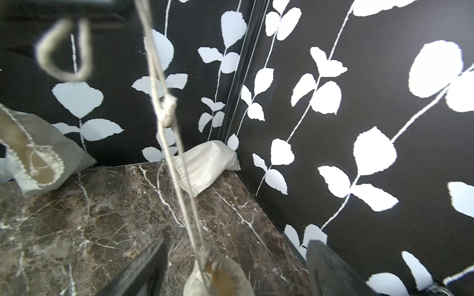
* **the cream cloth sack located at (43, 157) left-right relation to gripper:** Left
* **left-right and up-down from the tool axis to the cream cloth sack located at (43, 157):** 351 mm to the left and 55 mm down
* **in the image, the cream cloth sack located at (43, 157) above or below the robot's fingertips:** Above
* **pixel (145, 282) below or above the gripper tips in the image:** Below
